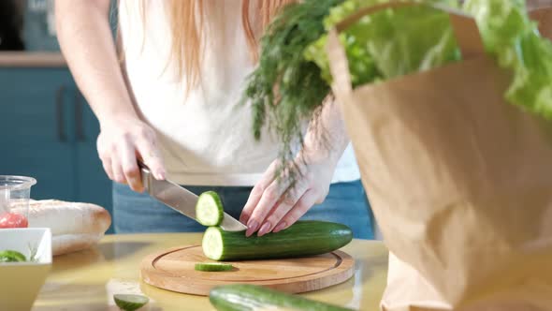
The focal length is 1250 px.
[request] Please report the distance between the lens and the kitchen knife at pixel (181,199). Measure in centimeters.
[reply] Close to 169.4 centimeters.
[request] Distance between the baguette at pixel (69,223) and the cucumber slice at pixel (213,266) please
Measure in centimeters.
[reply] My estimate is 24.7 centimeters.
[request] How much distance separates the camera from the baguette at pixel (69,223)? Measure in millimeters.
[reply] Estimated at 1690 millimeters.
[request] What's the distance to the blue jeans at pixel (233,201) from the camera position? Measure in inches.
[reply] It's 73.3 inches away.
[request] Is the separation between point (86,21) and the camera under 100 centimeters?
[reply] No
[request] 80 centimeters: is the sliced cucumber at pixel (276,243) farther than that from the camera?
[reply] Yes
